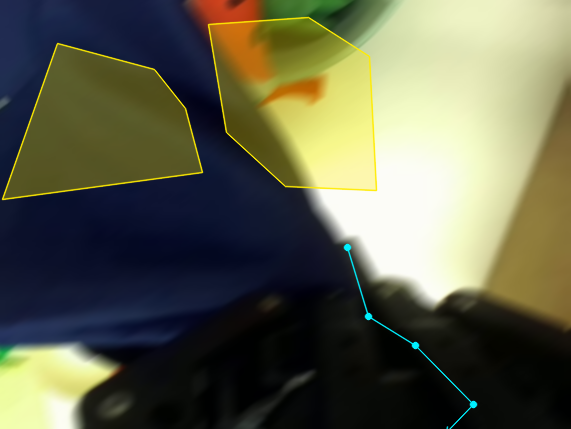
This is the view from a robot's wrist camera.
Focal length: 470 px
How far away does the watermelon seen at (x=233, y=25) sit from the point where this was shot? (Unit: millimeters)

about 216mm

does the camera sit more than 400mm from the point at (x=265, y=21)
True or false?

false

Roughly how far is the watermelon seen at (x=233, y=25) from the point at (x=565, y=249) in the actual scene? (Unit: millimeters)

about 212mm

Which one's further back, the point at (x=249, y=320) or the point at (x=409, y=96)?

the point at (x=409, y=96)

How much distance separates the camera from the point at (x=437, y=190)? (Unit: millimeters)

about 349mm

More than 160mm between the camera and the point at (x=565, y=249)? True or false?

true

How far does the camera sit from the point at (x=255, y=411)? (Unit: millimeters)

about 115mm

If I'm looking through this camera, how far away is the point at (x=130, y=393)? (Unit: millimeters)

about 87mm

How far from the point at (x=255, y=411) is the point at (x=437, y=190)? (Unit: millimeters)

about 270mm

